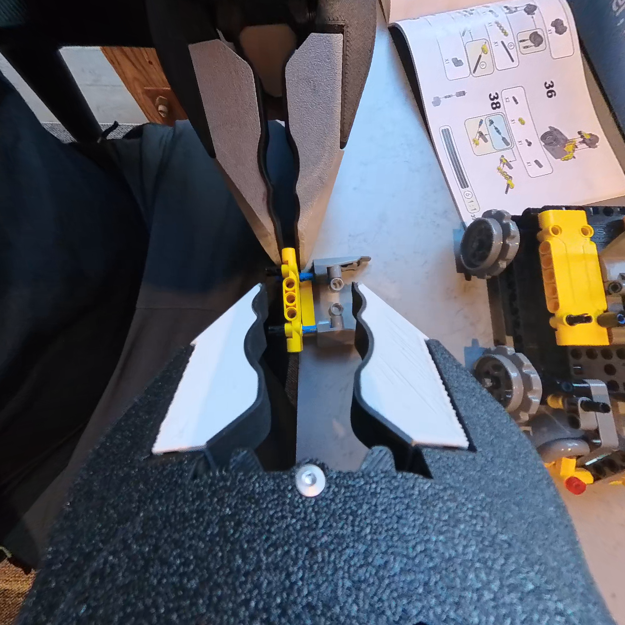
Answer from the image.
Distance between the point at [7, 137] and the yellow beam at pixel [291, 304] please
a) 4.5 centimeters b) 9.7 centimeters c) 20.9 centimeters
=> c
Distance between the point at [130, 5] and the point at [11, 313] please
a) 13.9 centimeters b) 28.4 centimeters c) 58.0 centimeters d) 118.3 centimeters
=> b
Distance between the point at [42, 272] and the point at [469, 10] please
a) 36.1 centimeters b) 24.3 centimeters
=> a
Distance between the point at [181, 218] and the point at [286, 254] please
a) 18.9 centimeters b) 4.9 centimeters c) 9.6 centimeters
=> a
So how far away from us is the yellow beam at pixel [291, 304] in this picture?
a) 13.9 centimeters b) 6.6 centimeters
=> a
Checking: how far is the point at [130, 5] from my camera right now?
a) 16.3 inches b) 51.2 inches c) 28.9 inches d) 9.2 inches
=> d
